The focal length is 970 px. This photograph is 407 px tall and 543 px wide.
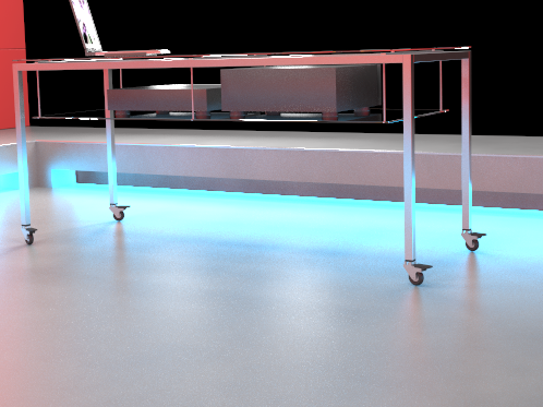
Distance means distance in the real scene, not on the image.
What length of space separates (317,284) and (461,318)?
1.72 feet

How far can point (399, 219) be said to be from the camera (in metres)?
3.94

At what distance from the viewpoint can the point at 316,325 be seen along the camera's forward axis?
8.13 feet

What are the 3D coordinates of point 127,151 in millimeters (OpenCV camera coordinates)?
(-730, -264, 4852)

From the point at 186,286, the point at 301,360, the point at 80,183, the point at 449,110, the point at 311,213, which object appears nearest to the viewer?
the point at 301,360

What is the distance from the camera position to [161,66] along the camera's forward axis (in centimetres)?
318

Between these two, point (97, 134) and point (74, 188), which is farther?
point (97, 134)

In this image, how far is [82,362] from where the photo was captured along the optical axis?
2.22m

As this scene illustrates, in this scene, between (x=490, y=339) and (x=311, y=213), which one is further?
(x=311, y=213)

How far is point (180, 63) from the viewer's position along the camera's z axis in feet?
10.3

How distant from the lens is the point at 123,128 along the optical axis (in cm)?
585

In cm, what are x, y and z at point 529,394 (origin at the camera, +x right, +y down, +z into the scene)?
(51, 38, 197)

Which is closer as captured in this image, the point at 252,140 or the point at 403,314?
the point at 403,314

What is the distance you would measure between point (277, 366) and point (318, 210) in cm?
208

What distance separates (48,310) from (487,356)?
120 cm

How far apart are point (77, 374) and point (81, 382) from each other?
2.1 inches

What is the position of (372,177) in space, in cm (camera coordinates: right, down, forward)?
(44, -11, 421)

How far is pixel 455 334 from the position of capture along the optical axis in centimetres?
238

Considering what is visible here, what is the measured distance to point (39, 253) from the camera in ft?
11.3

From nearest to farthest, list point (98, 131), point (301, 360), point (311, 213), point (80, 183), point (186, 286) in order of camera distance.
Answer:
point (301, 360)
point (186, 286)
point (311, 213)
point (80, 183)
point (98, 131)

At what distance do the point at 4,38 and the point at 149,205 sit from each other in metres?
2.15

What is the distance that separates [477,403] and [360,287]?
95 centimetres

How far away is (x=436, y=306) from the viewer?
264 cm
